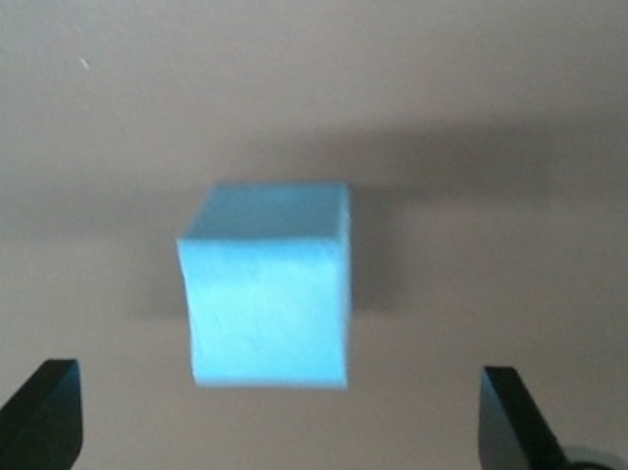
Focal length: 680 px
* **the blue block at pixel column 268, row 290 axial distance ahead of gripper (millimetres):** 81
